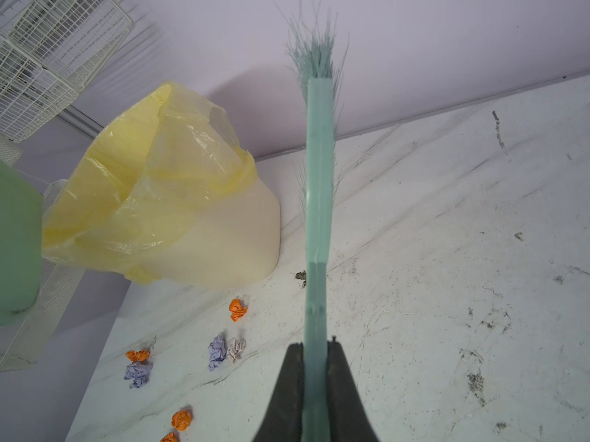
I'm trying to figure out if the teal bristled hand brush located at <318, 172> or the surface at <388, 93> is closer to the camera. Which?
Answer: The teal bristled hand brush located at <318, 172>.
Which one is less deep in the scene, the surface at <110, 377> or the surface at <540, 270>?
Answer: The surface at <540, 270>.
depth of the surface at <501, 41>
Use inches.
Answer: About 13.1 in.
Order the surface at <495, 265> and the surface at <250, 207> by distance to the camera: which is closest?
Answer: The surface at <495, 265>.
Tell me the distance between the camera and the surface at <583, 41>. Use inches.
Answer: About 12.1 in.
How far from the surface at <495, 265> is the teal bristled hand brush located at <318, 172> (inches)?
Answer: About 12.4 in.
